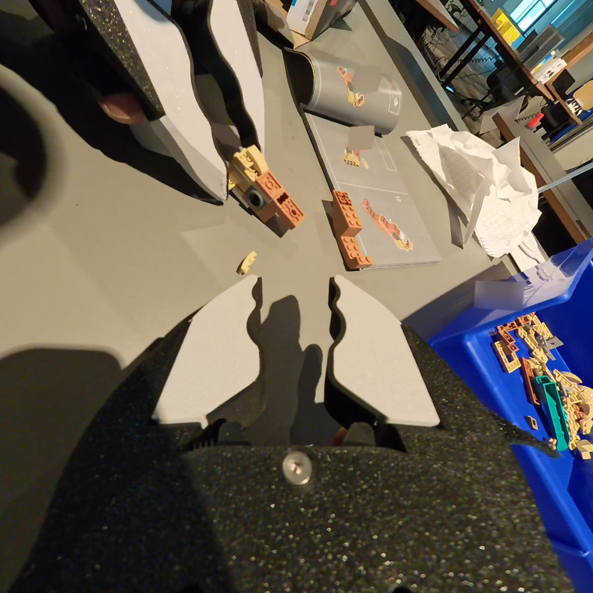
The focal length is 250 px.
I'd like the distance from the camera to the point at (395, 237).
258 millimetres from the camera.
I need to know which is nearer the camera, the point at (472, 417) or the point at (457, 71).
the point at (472, 417)
Checking: how far is the point at (541, 135) from my camera right now?
Roughly 4542 millimetres from the viewpoint.
If I drew a straight line from the point at (472, 417) to the point at (275, 264), how long would it be?
roughly 142 millimetres
Which sits closer to the camera, the point at (151, 36) or the point at (275, 264), in this frame?
The point at (151, 36), I think.
Find the depth of the point at (217, 483).
47 millimetres, roughly.
Next, the distance between the point at (541, 135) and the point at (457, 71).
Roughly 2404 millimetres.
